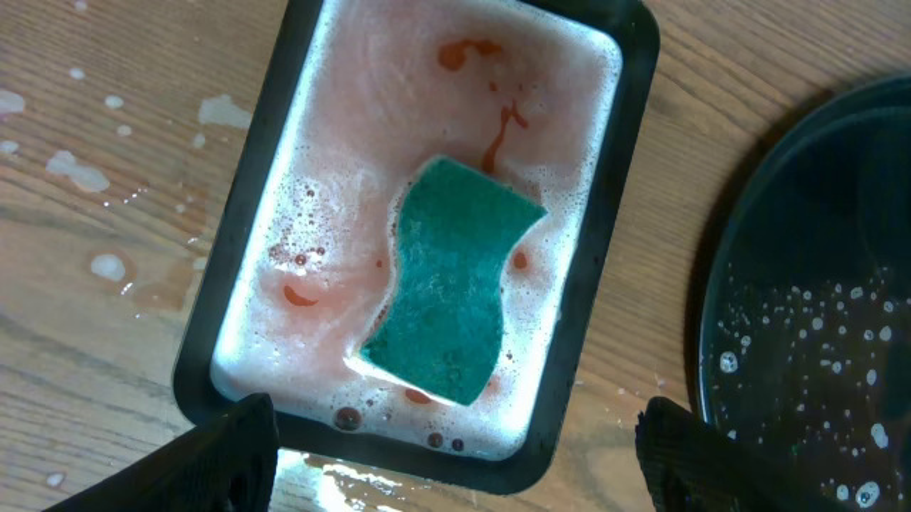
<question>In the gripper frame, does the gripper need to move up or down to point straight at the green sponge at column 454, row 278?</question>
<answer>down</answer>
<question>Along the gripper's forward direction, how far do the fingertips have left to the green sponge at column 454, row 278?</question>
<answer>0.144 metres</answer>
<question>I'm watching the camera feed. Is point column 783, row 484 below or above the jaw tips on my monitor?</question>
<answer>below</answer>
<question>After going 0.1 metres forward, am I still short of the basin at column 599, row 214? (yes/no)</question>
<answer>yes</answer>
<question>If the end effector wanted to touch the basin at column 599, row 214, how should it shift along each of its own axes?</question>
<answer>right by 0.083 metres / down by 0.025 metres / forward by 0.184 metres</answer>
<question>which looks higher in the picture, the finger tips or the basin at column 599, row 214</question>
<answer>the basin at column 599, row 214</answer>
